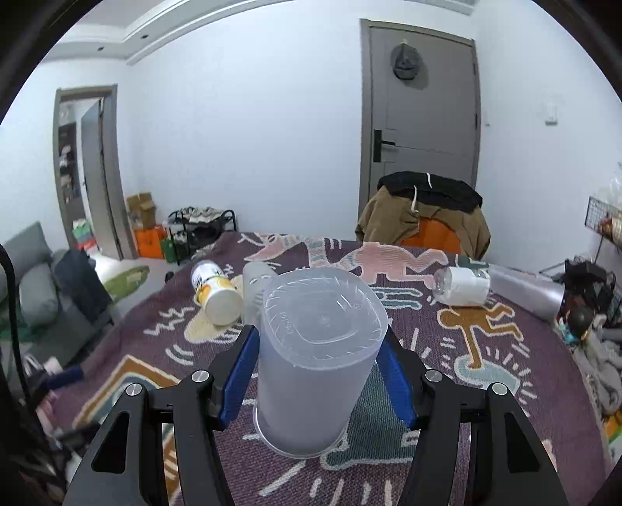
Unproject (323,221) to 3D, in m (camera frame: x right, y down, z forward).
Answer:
(0.066, -0.357, 1.810)

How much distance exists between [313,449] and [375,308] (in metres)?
0.140

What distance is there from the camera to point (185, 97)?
146.7 centimetres

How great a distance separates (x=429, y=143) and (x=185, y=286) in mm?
1682

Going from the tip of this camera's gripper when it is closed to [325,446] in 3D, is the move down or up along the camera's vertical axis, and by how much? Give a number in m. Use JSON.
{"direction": "down", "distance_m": 0.109}

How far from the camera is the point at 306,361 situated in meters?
0.083

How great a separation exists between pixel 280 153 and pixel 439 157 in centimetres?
116.1

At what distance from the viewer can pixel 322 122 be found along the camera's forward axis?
4.800 ft

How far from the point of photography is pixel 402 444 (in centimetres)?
18.1

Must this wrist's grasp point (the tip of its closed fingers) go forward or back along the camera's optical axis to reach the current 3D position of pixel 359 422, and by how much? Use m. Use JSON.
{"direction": "forward", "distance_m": 0.081}

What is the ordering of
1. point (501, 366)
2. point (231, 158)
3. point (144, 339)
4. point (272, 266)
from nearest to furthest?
point (501, 366)
point (144, 339)
point (272, 266)
point (231, 158)

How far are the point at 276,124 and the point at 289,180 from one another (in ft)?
1.474

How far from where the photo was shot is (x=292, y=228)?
189.0cm

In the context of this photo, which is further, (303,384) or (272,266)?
(272,266)

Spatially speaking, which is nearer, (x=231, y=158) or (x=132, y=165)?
(x=231, y=158)

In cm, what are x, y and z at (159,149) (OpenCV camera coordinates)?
(-149.0, -113.4, 173.6)

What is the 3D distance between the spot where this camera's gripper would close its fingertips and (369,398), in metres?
0.165

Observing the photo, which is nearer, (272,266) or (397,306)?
(397,306)

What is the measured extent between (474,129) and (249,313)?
186.6 cm

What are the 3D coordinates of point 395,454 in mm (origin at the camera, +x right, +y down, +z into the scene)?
(79, 182, 172)

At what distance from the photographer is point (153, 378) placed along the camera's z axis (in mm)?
237

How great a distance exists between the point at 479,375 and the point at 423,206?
0.875 m

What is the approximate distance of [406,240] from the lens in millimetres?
1053

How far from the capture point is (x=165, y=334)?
1.025ft

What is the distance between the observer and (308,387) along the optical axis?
0.091m

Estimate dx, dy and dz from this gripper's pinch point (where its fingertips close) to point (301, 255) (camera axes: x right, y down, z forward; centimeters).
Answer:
(-3.1, -6.4, 40.5)

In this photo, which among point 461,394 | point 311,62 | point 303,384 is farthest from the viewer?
point 311,62
